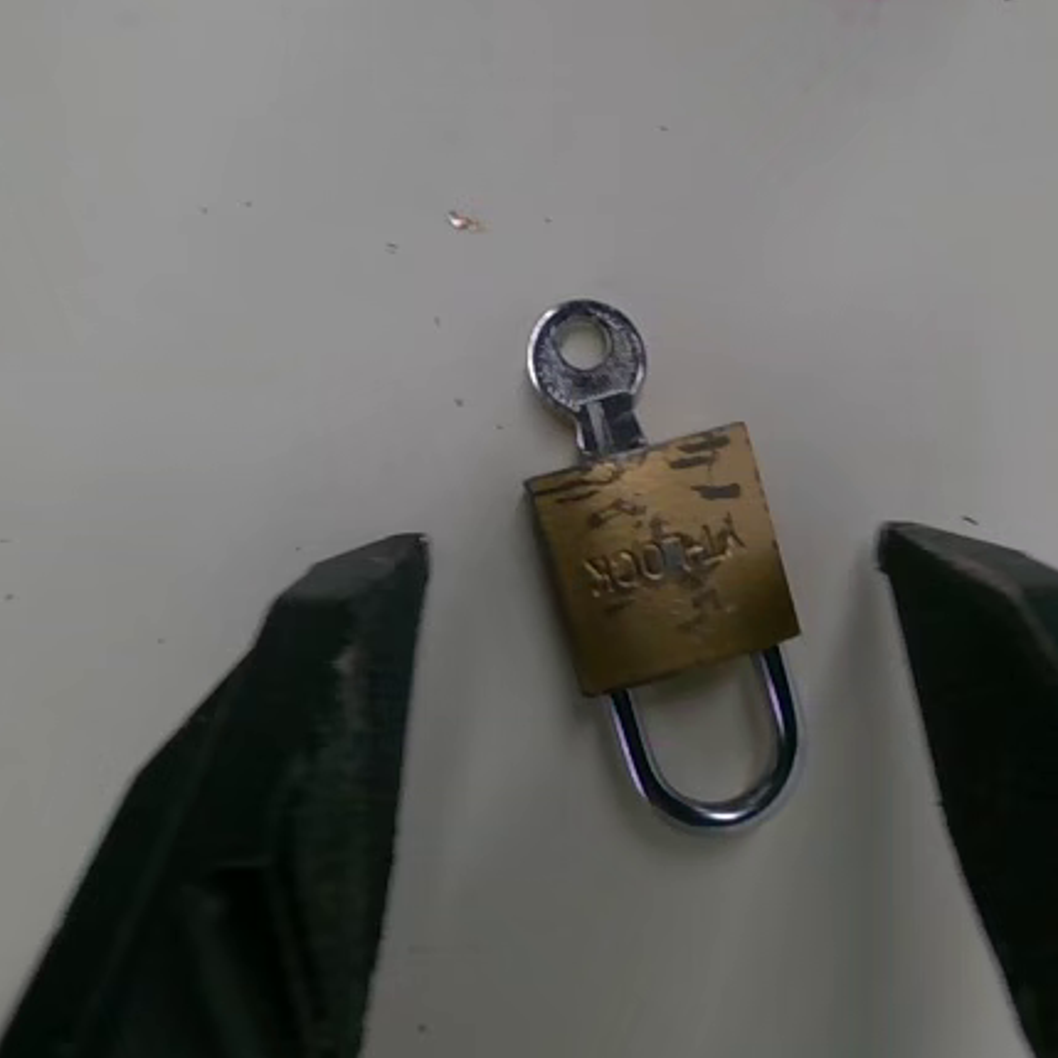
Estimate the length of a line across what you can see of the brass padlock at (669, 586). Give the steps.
Physical span ≈ 6.0 cm
Endpoints: (595, 303), (733, 825)
Span in pixels = √((733 - 595)² + (825 - 303)²) = 540 px
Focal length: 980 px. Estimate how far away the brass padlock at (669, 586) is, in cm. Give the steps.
Distance from the camera = focal length · physical span / span in pixels = 980 · 6.0 / 540 = 10.9 cm
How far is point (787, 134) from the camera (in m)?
0.117
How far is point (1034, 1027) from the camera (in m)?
0.075
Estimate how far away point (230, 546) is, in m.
0.107
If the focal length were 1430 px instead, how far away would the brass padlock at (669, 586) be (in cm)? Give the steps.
Distance from the camera = focal length · physical span / span in pixels = 1430 · 6.0 / 540 = 15.9 cm
